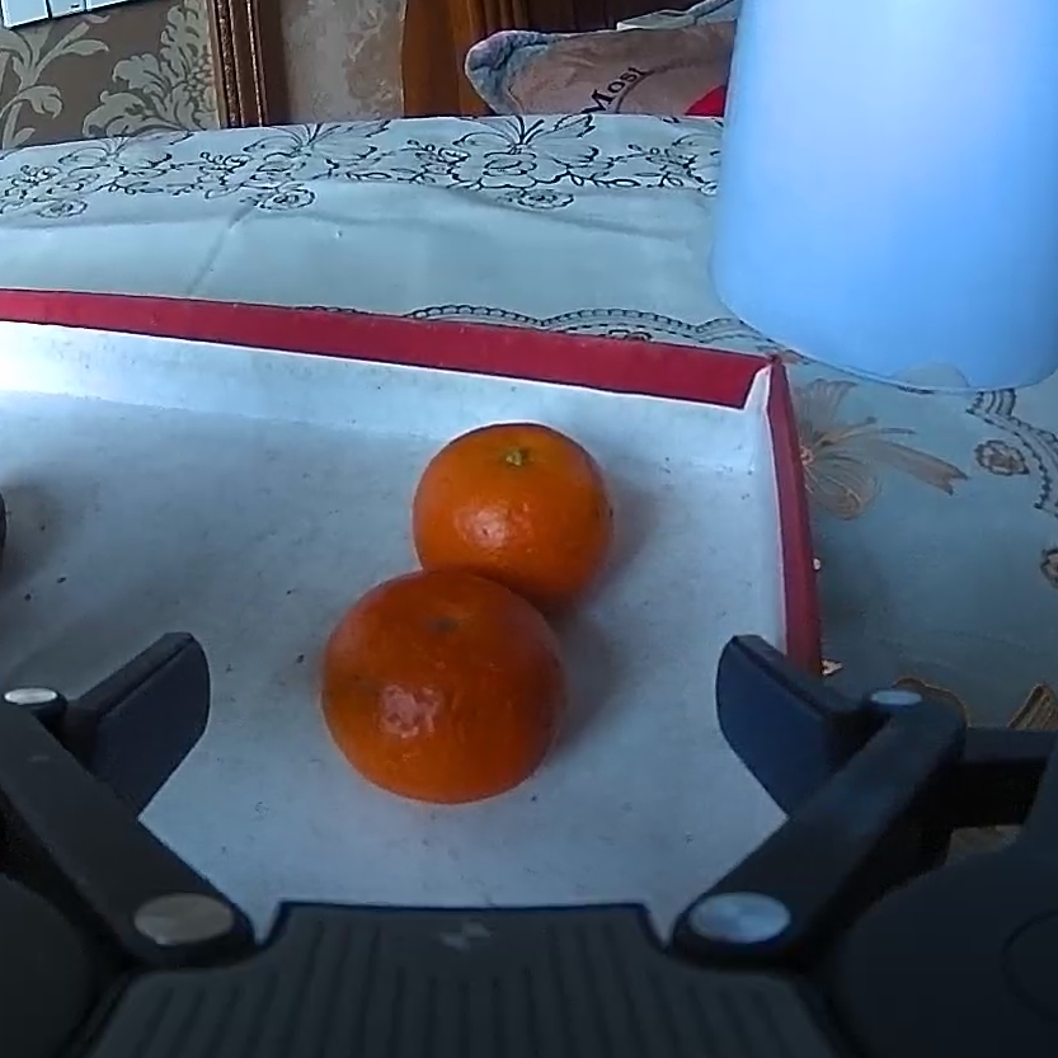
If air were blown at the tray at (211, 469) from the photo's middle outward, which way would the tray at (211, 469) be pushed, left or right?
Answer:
left
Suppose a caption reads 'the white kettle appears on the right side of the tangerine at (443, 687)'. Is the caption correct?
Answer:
yes
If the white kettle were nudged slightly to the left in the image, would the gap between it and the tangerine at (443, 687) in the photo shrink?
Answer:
yes
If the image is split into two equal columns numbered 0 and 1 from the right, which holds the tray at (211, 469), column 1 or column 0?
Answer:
column 1
